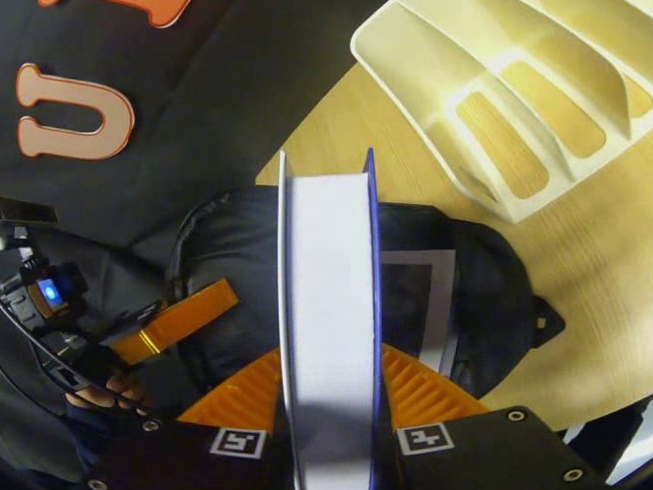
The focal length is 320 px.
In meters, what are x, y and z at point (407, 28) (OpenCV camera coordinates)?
(0.094, -0.274, 0.269)

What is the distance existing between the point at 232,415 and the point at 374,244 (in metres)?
0.088

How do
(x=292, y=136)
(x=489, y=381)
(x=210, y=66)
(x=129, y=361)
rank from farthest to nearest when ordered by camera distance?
(x=292, y=136), (x=210, y=66), (x=489, y=381), (x=129, y=361)

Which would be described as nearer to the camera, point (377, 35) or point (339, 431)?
point (339, 431)

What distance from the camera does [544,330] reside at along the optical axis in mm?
249

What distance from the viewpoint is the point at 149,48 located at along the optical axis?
15.13 inches

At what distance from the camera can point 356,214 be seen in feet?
0.408

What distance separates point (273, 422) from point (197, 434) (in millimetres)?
27

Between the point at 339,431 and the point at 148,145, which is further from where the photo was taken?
the point at 148,145

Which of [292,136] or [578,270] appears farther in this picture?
[292,136]

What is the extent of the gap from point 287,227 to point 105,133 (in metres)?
0.682

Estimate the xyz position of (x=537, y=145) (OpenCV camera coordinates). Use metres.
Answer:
(0.239, -0.121, 0.282)

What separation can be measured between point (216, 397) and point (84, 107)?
2.239ft

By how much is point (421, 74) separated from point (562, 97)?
0.186 meters

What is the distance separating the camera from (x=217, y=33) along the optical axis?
16.01 inches

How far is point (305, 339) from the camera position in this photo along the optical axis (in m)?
0.117

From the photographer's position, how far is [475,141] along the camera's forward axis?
1.136 ft

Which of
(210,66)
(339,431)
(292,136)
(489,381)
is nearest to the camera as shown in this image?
(339,431)

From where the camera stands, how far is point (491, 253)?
27.5 centimetres

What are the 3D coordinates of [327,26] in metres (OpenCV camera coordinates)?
(0.004, -0.460, 0.456)

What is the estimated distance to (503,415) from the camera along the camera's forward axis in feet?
0.229

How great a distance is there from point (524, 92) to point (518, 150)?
94 mm

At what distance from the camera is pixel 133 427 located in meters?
0.064
